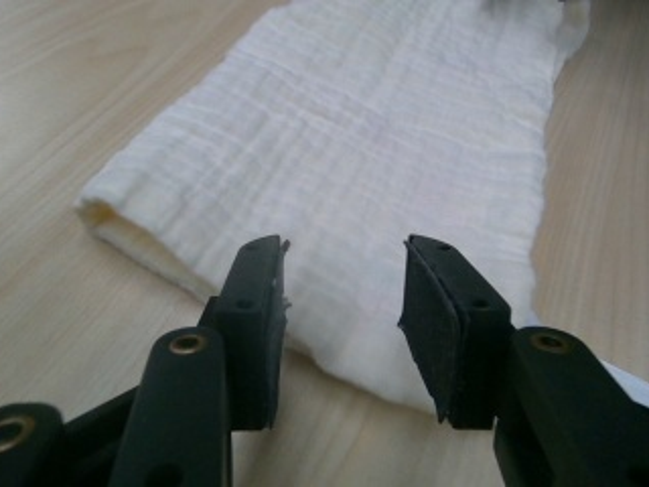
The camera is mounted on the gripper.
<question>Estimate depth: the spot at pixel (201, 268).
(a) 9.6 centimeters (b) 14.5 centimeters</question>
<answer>b</answer>
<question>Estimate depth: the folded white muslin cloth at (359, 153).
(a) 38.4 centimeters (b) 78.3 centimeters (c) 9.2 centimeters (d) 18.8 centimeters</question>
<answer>d</answer>
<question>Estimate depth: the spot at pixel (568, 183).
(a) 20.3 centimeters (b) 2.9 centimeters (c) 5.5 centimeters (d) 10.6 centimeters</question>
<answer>a</answer>
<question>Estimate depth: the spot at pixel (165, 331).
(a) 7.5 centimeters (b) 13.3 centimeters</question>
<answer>b</answer>
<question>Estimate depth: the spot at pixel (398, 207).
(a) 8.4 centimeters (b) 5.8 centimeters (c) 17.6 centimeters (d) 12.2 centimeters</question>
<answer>c</answer>
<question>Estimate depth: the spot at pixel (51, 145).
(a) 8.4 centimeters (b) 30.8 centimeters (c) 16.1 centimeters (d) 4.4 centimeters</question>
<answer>c</answer>
